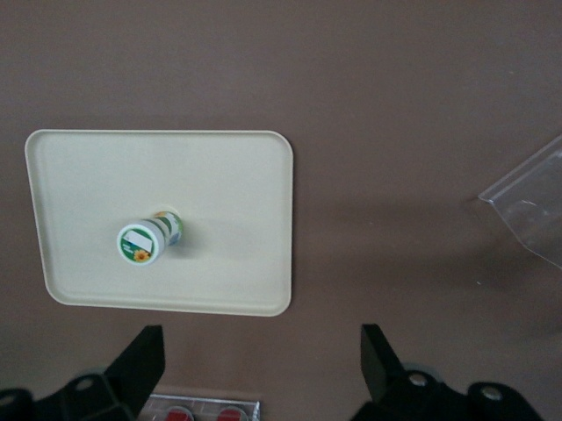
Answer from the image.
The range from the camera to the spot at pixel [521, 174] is 0.439 m.
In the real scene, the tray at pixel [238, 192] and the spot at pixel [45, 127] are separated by 0.292 m, point to point.
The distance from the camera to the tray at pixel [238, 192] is 0.474 m.
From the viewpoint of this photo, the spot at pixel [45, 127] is 0.477 m away.
